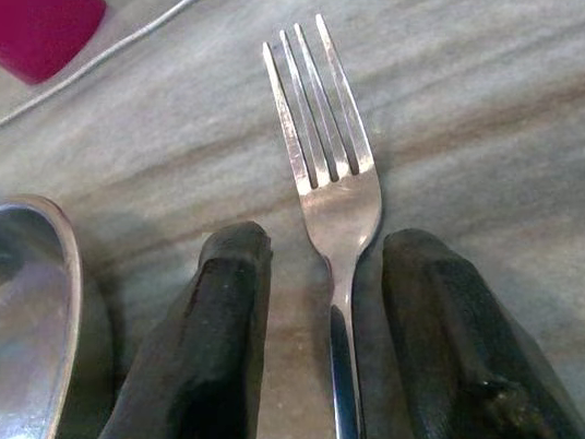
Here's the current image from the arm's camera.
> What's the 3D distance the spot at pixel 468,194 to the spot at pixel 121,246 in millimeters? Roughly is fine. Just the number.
121
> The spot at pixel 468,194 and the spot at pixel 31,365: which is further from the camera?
spot at pixel 31,365
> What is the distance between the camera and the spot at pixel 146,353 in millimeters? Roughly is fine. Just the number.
63
